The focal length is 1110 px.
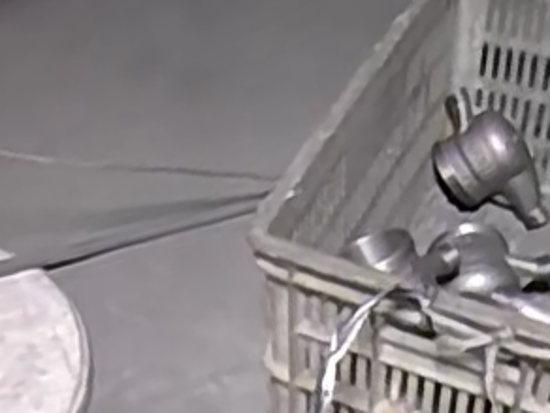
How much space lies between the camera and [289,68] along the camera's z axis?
57.65 inches

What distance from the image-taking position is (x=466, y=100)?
1139mm

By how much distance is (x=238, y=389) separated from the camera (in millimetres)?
1012

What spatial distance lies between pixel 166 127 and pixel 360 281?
2.416 ft

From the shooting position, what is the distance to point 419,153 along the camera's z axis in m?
1.12

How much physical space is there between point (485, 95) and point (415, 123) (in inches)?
3.70

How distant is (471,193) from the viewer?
3.711 ft

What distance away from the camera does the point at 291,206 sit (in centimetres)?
81.1

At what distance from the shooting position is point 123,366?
1031 mm

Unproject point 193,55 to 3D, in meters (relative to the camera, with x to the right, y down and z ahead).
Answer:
(-0.107, -0.197, 1.449)

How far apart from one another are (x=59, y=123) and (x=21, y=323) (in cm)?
43.5

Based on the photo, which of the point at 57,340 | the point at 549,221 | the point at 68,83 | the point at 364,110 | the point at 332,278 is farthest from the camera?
the point at 68,83

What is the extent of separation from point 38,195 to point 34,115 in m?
0.25

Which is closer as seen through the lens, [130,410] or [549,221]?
[130,410]

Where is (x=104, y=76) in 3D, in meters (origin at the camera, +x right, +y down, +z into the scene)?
(-0.219, -0.167, 1.423)

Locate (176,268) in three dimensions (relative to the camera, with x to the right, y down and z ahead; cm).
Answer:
(-9.7, 6.1, 108.1)

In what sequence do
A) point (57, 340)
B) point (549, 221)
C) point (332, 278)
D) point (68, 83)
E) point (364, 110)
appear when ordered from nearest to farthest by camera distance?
point (332, 278) < point (364, 110) < point (57, 340) < point (549, 221) < point (68, 83)

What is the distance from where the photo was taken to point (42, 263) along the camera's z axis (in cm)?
114.0

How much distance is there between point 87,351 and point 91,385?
3.6 centimetres

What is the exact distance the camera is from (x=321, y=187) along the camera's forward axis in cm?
86.9

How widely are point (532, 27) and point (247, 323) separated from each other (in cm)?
39.1

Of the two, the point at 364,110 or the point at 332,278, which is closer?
the point at 332,278

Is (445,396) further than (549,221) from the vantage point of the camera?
No
